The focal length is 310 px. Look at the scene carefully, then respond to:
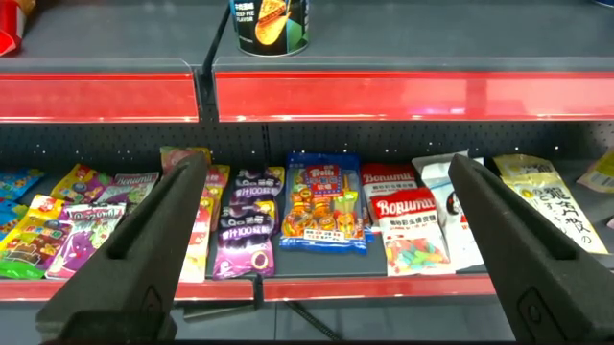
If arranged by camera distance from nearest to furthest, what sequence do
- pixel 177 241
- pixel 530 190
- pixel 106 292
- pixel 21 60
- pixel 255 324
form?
pixel 106 292 < pixel 177 241 < pixel 21 60 < pixel 530 190 < pixel 255 324

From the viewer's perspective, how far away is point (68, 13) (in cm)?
32.9

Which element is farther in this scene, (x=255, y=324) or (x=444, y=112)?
(x=255, y=324)

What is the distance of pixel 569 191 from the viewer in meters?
0.701

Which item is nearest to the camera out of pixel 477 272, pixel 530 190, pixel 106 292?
pixel 106 292

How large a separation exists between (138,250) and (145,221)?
13mm

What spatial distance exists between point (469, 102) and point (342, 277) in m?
0.385

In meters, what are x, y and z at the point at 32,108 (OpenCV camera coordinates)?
(-0.236, -0.060, 0.262)

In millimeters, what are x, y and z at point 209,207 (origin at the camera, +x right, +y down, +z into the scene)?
(-191, 55, 606)

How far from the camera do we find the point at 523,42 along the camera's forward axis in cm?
29.1

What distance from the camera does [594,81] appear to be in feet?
0.853

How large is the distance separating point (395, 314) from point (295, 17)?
2.903ft

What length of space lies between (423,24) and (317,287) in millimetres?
435

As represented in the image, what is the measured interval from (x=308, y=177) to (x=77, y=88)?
17.69 inches

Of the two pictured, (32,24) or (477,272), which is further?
(477,272)

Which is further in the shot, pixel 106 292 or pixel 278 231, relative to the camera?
pixel 278 231

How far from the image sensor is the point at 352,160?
69.7 cm

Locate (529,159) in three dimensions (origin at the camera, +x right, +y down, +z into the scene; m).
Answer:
(0.527, -0.047, 0.739)

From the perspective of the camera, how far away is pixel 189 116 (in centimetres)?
26.2

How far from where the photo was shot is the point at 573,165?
747 mm

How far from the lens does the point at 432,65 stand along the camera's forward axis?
252mm

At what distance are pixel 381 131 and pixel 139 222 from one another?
25.50 inches

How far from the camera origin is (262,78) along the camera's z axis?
0.251 meters
